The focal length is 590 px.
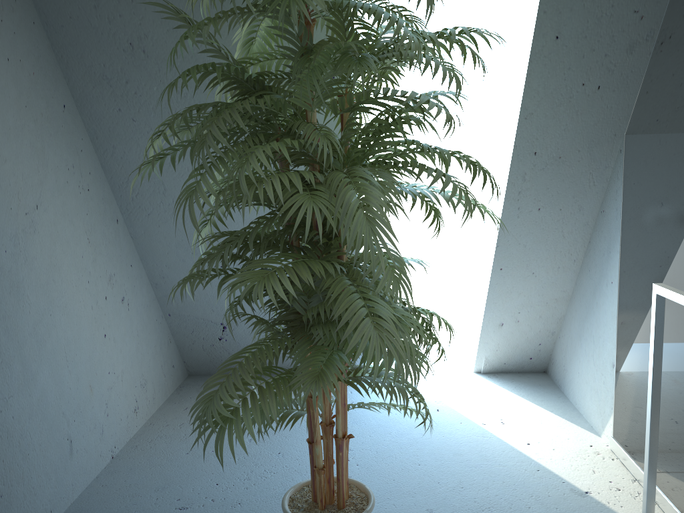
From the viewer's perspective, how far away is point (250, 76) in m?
1.62

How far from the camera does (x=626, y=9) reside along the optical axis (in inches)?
81.3

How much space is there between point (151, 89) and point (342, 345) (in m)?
1.42

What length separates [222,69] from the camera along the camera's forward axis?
1.59 m

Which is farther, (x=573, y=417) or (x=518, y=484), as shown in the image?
(x=573, y=417)

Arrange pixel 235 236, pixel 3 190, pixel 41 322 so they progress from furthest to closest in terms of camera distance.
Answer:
1. pixel 41 322
2. pixel 3 190
3. pixel 235 236

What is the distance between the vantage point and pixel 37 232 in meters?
2.11

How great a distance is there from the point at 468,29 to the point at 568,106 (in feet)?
3.22

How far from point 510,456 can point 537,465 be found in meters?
0.12

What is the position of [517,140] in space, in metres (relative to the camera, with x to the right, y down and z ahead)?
(0.73, -0.48, 2.46)

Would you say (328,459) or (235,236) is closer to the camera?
(235,236)

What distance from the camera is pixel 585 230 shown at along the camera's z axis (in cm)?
280

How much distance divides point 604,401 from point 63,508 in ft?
7.57

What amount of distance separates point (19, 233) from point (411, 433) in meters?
1.89

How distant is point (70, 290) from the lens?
7.63 feet

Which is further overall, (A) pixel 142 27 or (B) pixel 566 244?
(B) pixel 566 244

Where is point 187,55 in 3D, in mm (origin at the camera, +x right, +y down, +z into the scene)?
(-582, -758, 2230)

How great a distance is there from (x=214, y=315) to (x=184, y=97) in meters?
1.36

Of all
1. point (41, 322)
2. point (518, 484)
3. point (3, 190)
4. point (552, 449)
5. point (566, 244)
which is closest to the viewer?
point (3, 190)

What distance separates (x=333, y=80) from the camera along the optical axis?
61.1 inches

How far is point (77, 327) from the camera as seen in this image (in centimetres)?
237

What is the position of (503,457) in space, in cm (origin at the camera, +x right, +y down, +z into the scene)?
(70, 87, 257)

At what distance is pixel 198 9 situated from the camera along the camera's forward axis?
6.91ft
